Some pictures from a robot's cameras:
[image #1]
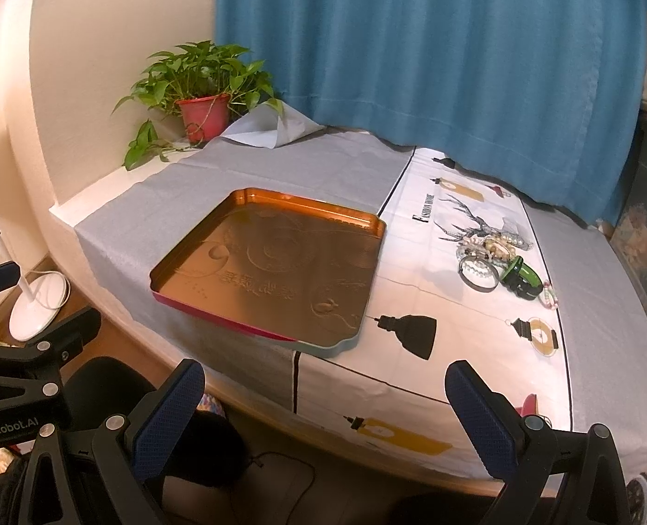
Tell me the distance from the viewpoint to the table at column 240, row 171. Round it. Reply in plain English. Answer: Close to 56 centimeters.
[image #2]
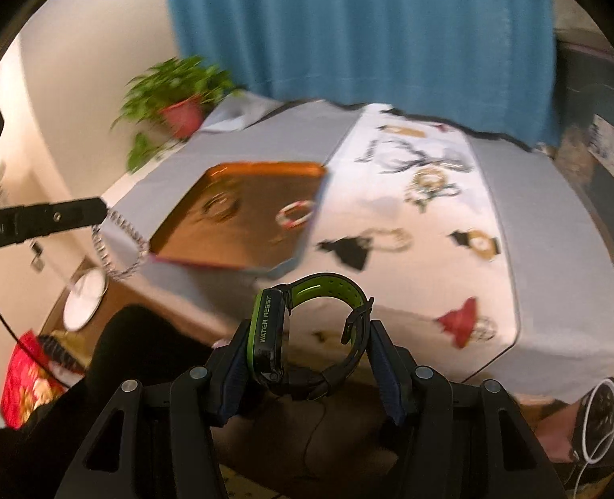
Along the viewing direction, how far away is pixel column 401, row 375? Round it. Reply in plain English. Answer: Roughly 7 centimeters.
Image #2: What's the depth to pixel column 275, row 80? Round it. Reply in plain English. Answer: About 67 centimeters from the camera.
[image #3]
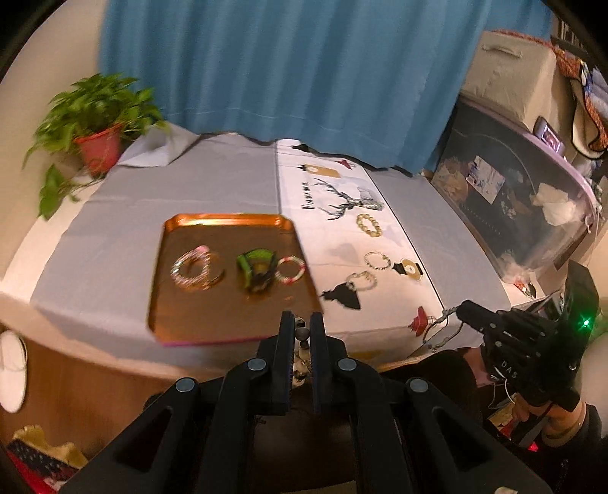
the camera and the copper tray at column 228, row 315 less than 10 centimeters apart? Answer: No
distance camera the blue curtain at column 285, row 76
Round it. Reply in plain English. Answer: Its depth is about 56 centimeters.
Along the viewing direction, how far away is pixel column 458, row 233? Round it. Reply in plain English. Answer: Close to 65 centimeters.
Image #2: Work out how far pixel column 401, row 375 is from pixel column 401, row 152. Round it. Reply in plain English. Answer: Approximately 50 centimeters.
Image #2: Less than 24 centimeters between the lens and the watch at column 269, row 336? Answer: Yes
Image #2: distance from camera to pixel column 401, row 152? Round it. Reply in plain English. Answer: It's roughly 47 centimeters from the lens.
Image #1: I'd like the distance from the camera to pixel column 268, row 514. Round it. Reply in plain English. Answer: 46 centimeters.
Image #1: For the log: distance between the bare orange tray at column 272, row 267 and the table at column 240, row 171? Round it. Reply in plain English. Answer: 31 centimeters or so.
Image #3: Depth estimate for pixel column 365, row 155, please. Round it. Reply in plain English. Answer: Depth: 75 centimeters.
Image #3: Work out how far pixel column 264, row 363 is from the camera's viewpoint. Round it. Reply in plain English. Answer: 8 centimeters from the camera.
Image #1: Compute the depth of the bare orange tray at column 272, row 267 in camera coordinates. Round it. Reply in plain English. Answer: 34 centimeters from the camera.
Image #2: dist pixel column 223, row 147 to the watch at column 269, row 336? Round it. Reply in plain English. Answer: roughly 61 centimeters
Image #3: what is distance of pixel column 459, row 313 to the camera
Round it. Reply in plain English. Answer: Roughly 21 centimeters.
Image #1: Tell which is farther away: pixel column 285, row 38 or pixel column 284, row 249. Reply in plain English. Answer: Pixel column 285, row 38 sits farther back.
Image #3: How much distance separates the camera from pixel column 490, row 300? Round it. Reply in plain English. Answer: It's roughly 47 centimeters from the lens.
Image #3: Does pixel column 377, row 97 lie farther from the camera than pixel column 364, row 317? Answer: Yes
